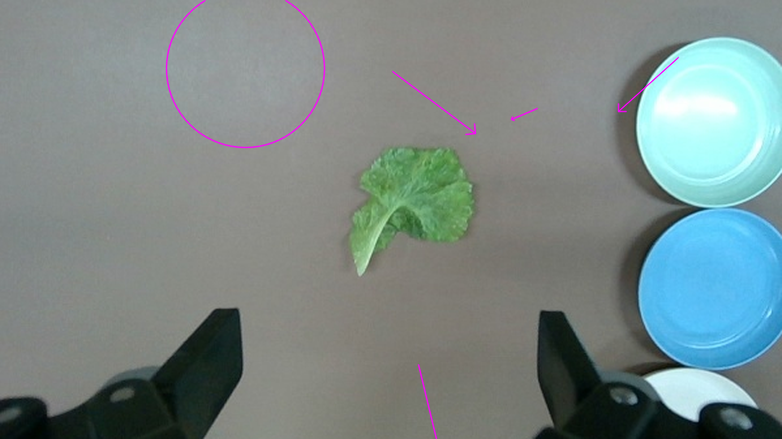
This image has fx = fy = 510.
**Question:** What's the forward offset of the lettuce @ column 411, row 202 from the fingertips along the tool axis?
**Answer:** 16.3in

